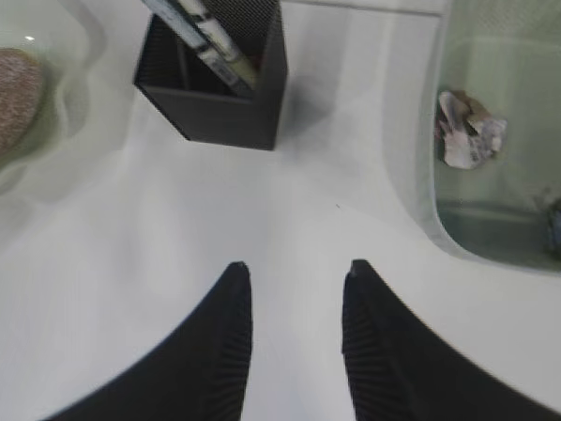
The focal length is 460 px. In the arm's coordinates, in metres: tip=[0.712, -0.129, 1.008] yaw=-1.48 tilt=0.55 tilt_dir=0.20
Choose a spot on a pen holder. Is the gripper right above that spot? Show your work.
Pen holder: at (196, 101)
Where the gripper would land: (310, 245)
Gap right in the picture: about -0.064 m
Gap up in the picture: about 0.087 m
Picture right, in the arm's axes = (cos(yaw), sin(yaw)) = (cos(-1.48), sin(-1.48)) = (0.091, -0.996)
Picture up, in the arm's axes = (-sin(yaw), cos(yaw)) = (0.996, 0.091)
Move = gap right * picture right + gap up * picture up = -0.064 * (0.091, -0.996) + 0.087 * (0.996, 0.091) = (0.081, 0.072) m
Goal = tip + move = (0.712, -0.129) + (0.081, 0.072) = (0.793, -0.057) m
Distance to move = sqrt(0.081^2 + 0.072^2) = 0.108 m
Lined up (within 0.02 m)? 0.108 >= 0.02, so no
